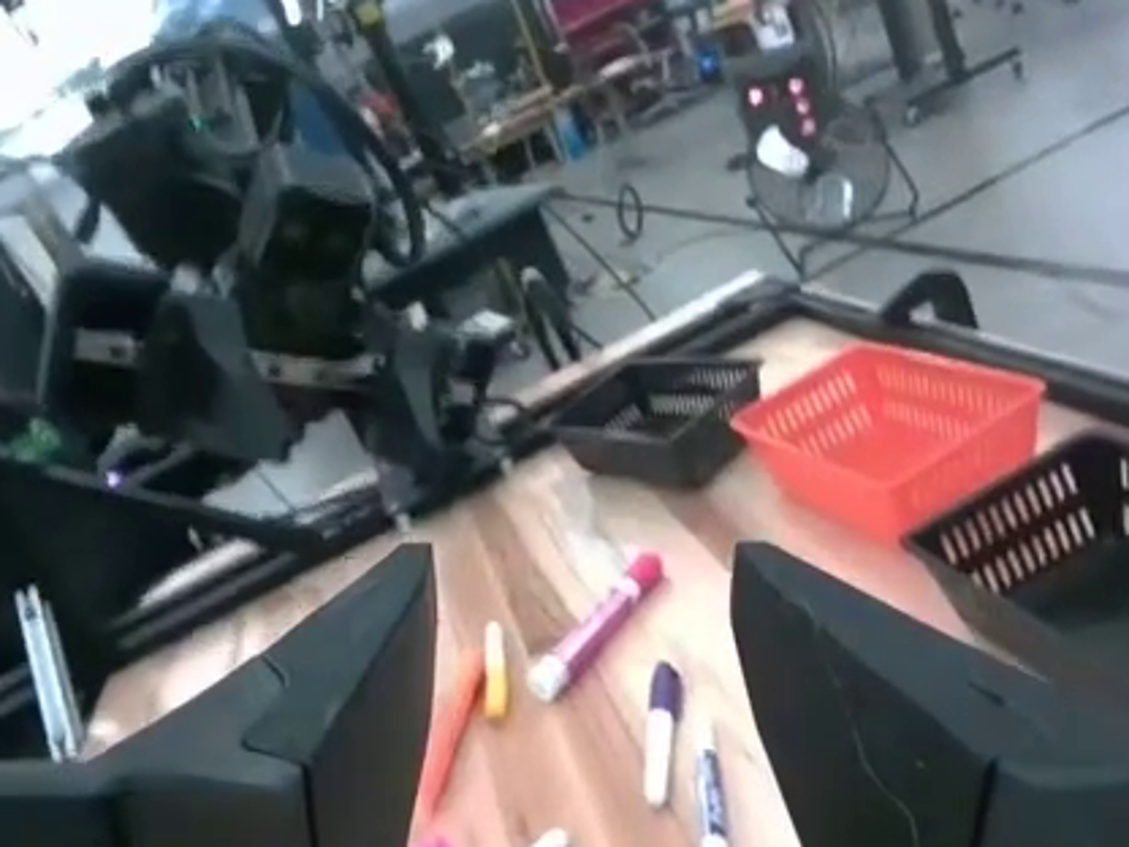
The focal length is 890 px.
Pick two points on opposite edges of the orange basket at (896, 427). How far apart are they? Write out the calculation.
True size ~ 13.7 cm
Edge pixels: (786, 494), (993, 371)
Size in the image = sqrt((993 - 786)**2 + (494 - 371)**2) = 241 px
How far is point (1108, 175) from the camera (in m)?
2.949
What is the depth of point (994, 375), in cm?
49.5
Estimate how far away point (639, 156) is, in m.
4.755
